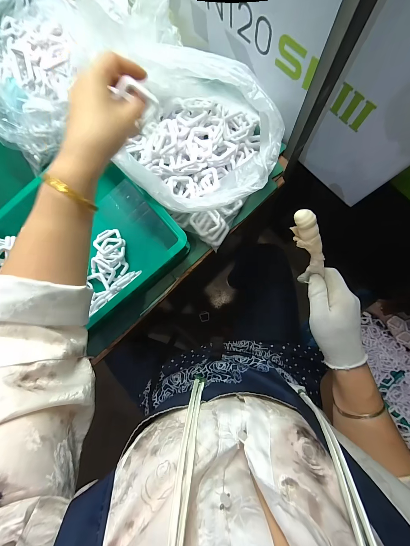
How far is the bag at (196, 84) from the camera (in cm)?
37.1
